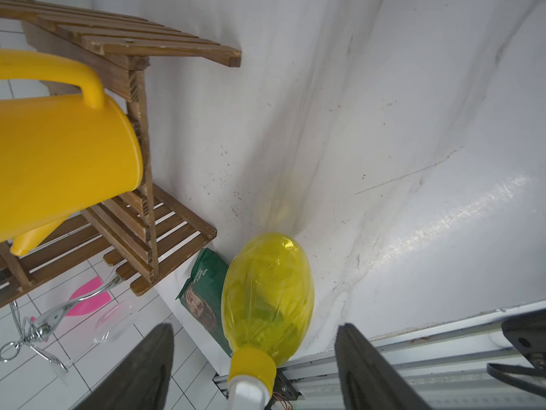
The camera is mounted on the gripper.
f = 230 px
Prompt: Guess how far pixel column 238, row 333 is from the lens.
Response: The camera is 162 millimeters from pixel column 238, row 333.

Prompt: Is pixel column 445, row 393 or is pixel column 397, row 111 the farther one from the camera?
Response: Pixel column 445, row 393, it's more distant.

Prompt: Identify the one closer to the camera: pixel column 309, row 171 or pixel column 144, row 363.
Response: It's pixel column 144, row 363.

